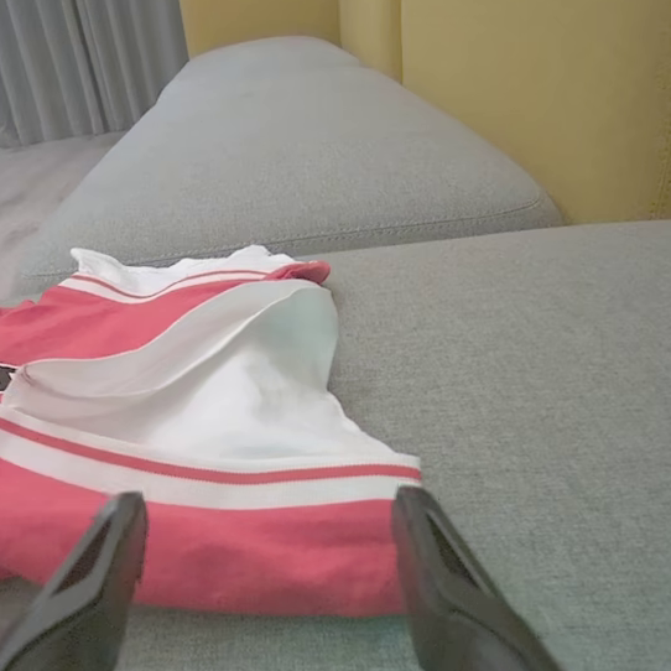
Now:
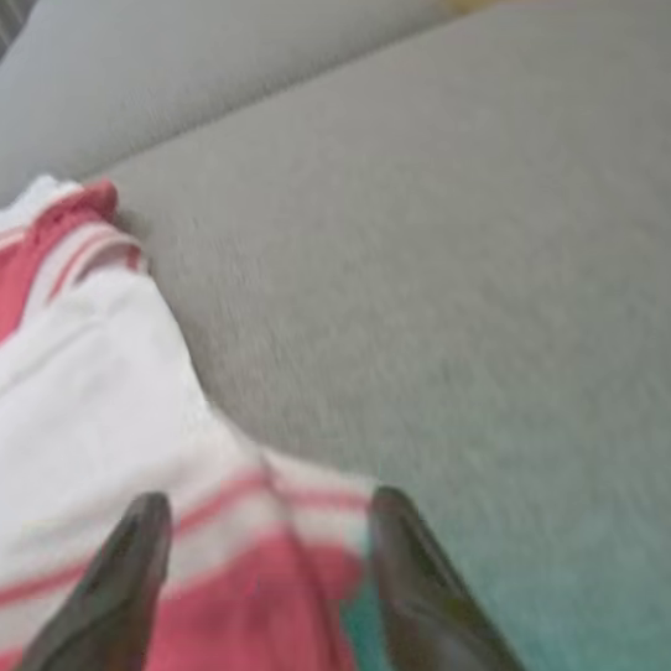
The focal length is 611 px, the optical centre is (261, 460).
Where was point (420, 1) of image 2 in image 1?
[527, 193]
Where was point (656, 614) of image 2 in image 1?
out of view
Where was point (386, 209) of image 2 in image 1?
[495, 382]
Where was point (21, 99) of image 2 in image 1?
[157, 169]
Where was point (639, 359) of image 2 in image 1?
out of view
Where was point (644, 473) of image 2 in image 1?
out of view
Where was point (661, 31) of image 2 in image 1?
out of view
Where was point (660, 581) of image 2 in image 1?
out of view
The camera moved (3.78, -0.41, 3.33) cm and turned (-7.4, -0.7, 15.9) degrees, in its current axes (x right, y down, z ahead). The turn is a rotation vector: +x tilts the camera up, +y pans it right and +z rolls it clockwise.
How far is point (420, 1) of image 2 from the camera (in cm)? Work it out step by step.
In image 1: (527, 193)
Lens distortion: too large to triangulate
Depth ≈ 49.8 cm
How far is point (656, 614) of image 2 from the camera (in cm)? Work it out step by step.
In image 1: out of view, so can't triangulate
Depth ≈ 10.2 cm
